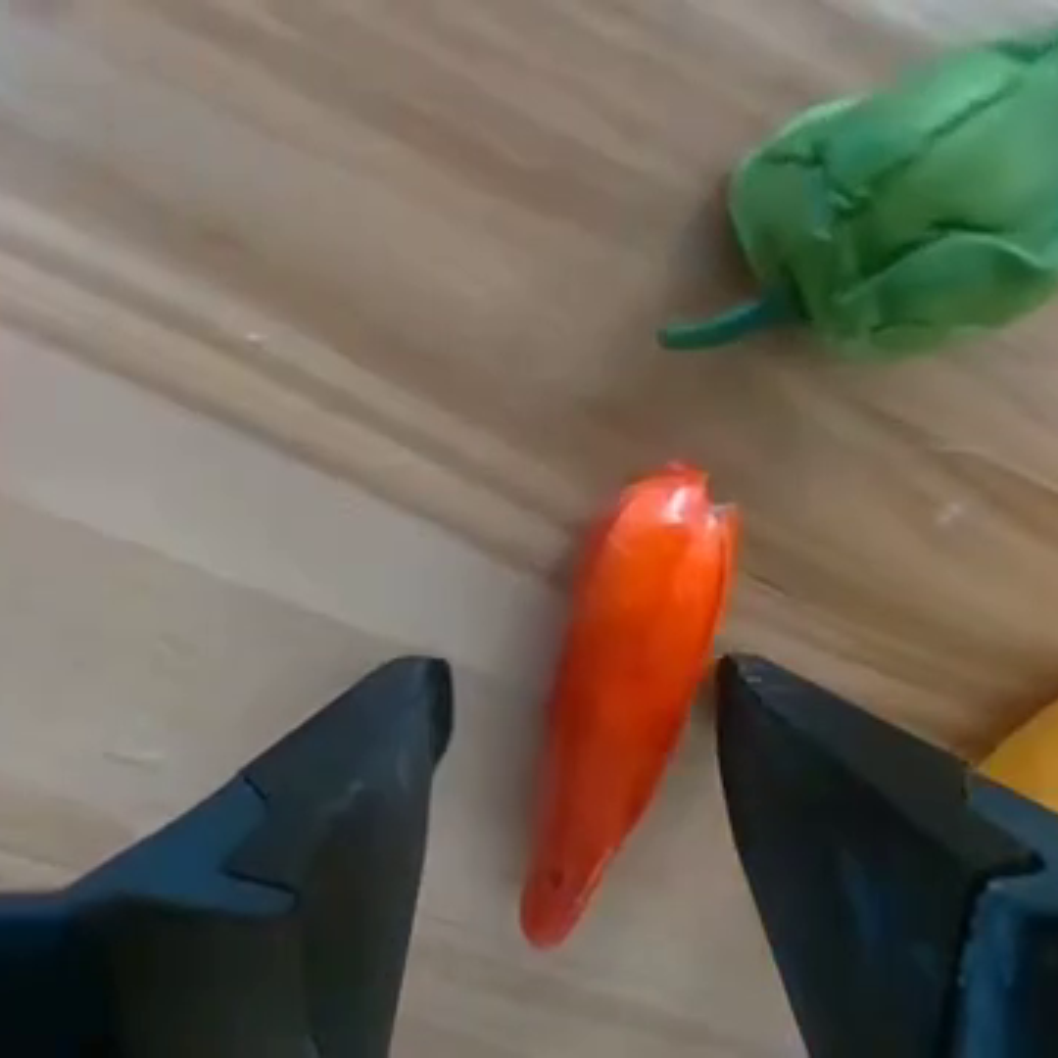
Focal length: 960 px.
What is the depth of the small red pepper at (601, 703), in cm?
10.1
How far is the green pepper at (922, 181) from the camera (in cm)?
8.2
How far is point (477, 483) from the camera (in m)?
0.101
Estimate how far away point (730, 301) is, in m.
0.096
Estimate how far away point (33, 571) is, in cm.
10.2
